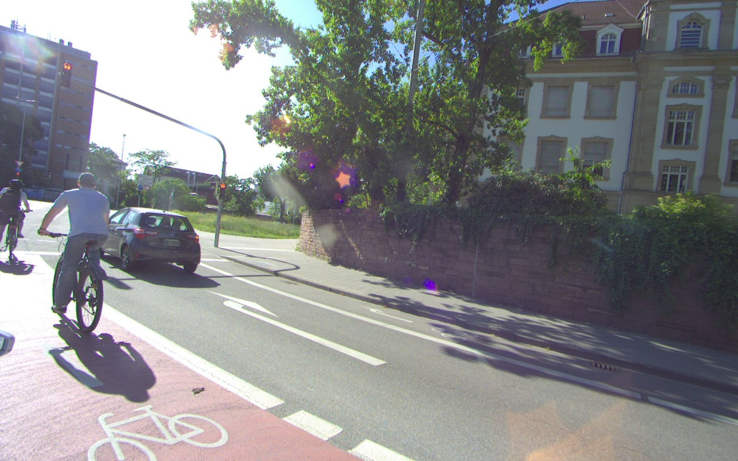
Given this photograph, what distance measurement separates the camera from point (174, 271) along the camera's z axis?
10.2 m

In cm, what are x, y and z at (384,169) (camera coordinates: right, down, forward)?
(51, -248, 1376)

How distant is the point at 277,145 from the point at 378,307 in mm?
11349

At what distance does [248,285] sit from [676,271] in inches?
388

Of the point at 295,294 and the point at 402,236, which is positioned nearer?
the point at 295,294

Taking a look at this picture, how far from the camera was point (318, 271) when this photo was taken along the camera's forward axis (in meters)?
13.8

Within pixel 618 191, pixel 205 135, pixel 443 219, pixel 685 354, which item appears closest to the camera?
pixel 685 354

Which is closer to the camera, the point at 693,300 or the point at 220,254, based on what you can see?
the point at 693,300

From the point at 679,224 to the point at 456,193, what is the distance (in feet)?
37.1

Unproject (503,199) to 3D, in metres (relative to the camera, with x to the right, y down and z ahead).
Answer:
(3.84, -1.16, 10.96)

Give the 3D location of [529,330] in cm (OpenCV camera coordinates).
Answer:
(335, 182, 798)

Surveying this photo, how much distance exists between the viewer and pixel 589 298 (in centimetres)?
928

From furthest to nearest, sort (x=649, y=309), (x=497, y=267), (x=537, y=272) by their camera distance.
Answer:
(x=497, y=267), (x=537, y=272), (x=649, y=309)

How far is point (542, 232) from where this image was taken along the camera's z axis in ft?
32.8

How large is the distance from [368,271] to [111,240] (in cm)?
1065

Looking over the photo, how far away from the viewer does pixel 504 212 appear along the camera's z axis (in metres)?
10.8

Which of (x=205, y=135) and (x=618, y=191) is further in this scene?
(x=618, y=191)

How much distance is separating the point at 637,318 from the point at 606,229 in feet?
6.77

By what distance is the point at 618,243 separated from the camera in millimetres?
8778

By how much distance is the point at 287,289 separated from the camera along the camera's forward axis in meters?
9.72

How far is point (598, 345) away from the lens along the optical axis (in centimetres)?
729

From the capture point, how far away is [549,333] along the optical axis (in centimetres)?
784

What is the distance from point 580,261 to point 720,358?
3.11m
